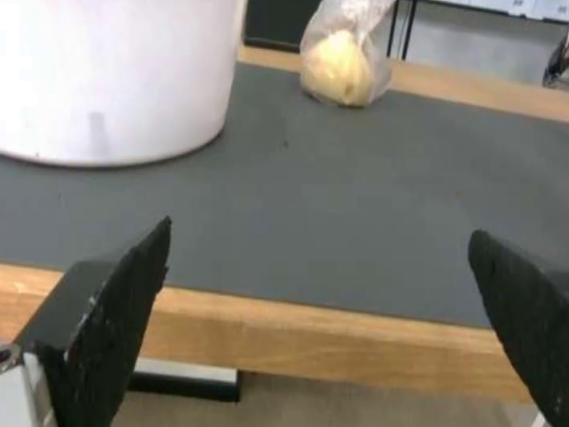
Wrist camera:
Find which of the spot at (286, 150) and the spot at (365, 424) lies farther from the camera. Answer: spot at (365, 424)
Which has more distance from the camera: the spot at (448, 140) or the bowl @ (81, 57)? Answer: spot at (448, 140)
Give me the depth of the spot at (8, 391). In centimetres, please. Digits only. Answer: 7.0
Find the distance between the spot at (558, 74) and the camera. In centimetres, please. Digits only. Answer: 205.4
Need depth of the spot at (10, 377) from the camera. In centimetres, please. Digits only. Answer: 7.2
how far the spot at (448, 140) from the bowl @ (81, 57)
In centimetres, please. Digits only. Answer: 34.3
please estimate depth for the spot at (4, 207)
In centimetres, please. Digits only. Answer: 21.4
